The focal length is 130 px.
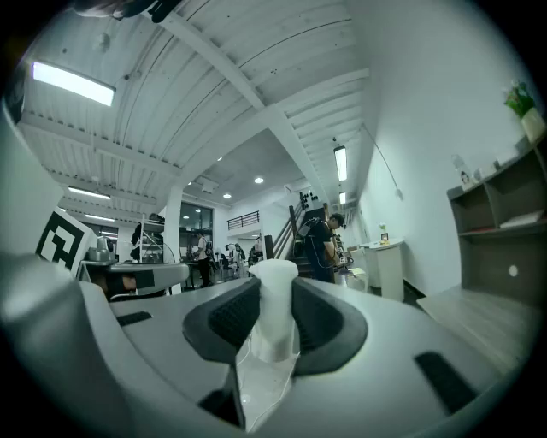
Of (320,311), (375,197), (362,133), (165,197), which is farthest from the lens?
(165,197)

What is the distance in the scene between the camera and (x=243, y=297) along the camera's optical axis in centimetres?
8.5

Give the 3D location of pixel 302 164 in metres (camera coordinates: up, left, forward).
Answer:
(1.017, -0.542, 2.387)

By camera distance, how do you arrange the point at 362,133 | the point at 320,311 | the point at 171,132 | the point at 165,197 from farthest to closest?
1. the point at 165,197
2. the point at 362,133
3. the point at 171,132
4. the point at 320,311

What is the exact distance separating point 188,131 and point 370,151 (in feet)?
9.79

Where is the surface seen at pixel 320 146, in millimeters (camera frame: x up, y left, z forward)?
(1327, -881, 2194)

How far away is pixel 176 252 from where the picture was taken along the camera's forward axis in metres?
2.19

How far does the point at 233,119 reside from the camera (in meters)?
1.48

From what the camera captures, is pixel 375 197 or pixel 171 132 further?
pixel 375 197

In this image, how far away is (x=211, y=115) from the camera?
53.55 inches

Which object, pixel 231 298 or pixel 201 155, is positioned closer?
pixel 231 298

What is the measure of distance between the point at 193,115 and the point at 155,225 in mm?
2190

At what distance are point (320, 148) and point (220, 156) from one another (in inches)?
71.88

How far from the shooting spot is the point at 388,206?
170.8cm

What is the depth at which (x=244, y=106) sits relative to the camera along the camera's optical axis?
1.32 metres

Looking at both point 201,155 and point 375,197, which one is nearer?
point 201,155

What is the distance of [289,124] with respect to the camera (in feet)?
5.01

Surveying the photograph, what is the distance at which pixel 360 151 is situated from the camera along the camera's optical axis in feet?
7.59

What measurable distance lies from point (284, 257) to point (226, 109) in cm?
356.5

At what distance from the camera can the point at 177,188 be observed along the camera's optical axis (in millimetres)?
2444

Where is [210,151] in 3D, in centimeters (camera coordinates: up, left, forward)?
(96.5, 94.4, 168.9)

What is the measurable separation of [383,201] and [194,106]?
10.616 feet
